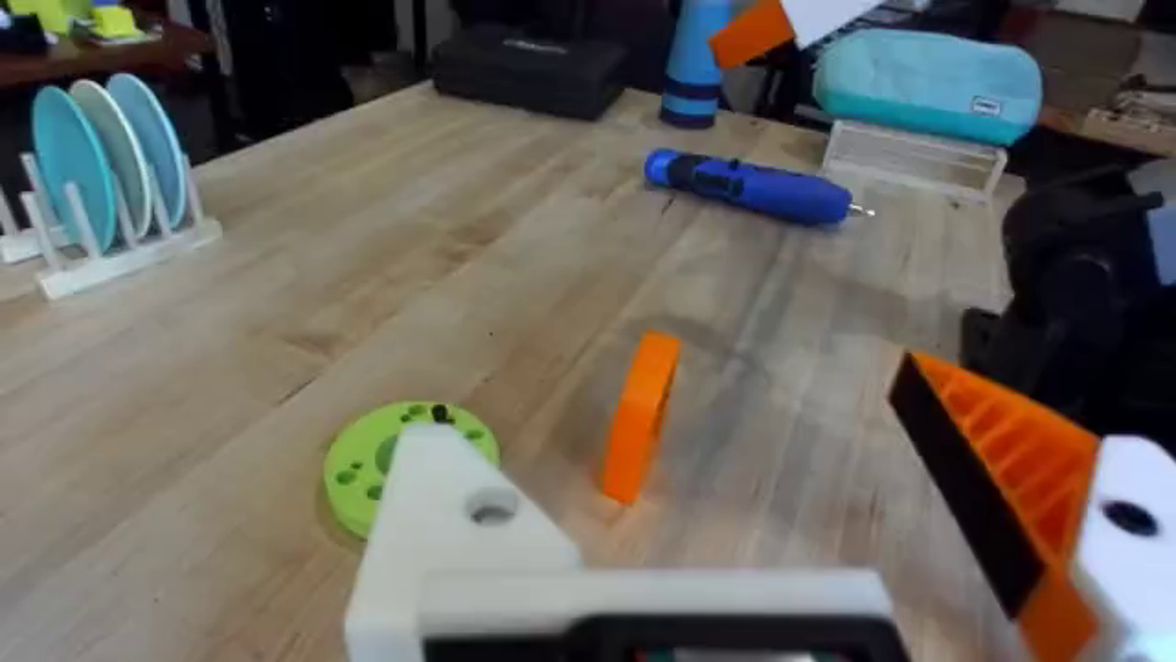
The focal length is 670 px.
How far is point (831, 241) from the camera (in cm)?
64.1
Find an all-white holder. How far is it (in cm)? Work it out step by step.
Location: (949, 166)
Edge pixels: (910, 185), (919, 134)
Size in the image = √((919 − 910)² + (185 − 134)²) = 52 px
Real size ≈ 5.6 cm
Depth = focal length × real size ÷ size in the image = 670 × 5.6 ÷ 52 = 72.2 cm
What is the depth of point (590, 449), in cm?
39.5
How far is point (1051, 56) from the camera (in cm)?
163.3
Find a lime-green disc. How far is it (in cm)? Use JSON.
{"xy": [361, 453], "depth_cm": 35.1}
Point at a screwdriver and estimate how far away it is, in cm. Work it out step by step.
Location: (802, 199)
Edge pixels: (648, 160), (871, 216)
Size in the image = √((871 − 648)² + (216 − 160)²) = 230 px
Real size ≈ 24.0 cm
Depth = focal length × real size ÷ size in the image = 670 × 24.0 ÷ 230 = 69.9 cm
